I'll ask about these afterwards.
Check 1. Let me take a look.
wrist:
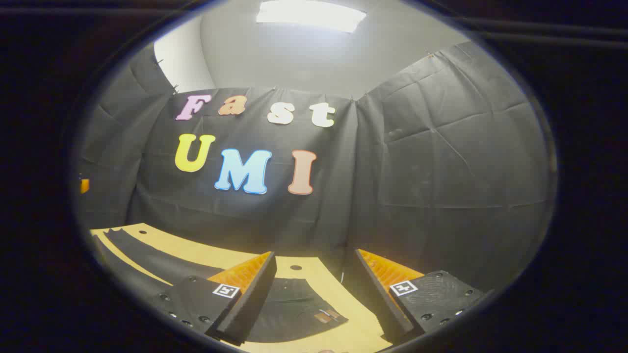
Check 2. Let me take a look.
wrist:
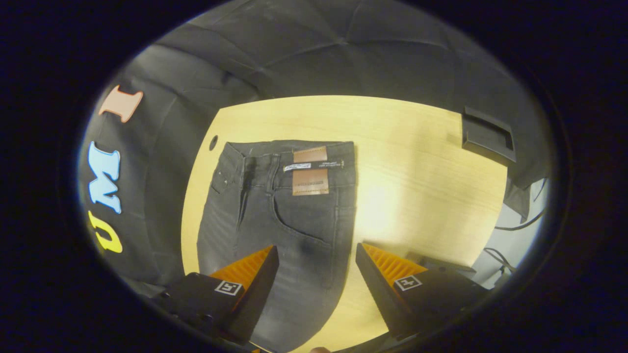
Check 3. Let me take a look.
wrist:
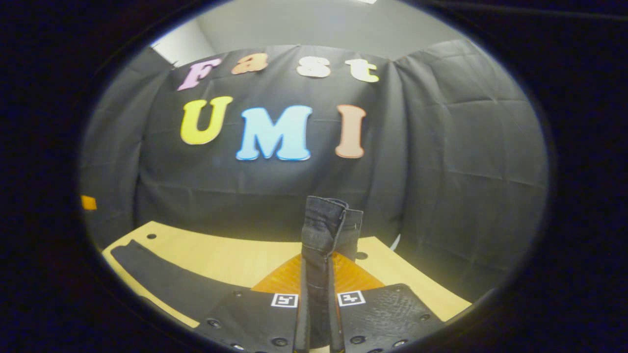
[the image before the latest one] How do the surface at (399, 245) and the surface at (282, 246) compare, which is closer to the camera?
surface at (399, 245)
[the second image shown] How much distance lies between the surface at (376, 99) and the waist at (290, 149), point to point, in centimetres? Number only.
15.3
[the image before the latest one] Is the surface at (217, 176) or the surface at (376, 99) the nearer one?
surface at (376, 99)
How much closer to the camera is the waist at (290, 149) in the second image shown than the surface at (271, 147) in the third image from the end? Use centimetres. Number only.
75.8
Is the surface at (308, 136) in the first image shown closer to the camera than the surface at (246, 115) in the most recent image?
no
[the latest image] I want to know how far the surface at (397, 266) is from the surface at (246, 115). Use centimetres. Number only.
97.1
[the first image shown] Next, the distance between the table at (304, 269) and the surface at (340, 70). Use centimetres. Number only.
236.2
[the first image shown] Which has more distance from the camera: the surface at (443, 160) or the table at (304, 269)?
table at (304, 269)
